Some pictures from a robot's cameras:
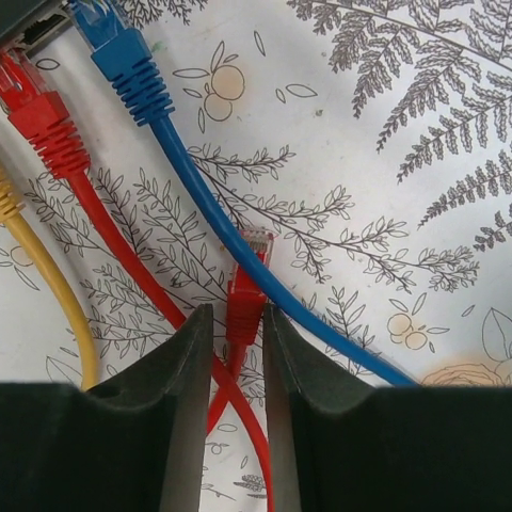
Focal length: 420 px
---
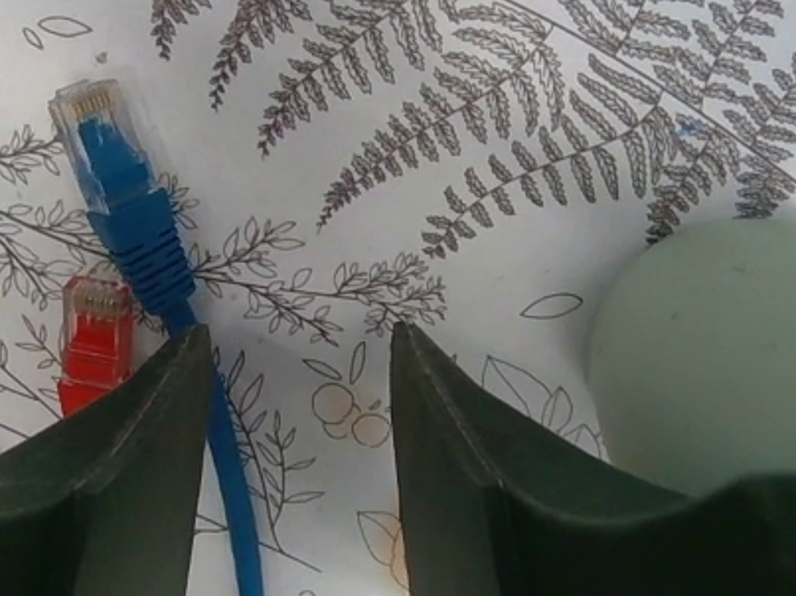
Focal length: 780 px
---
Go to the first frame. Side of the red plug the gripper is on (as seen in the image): right
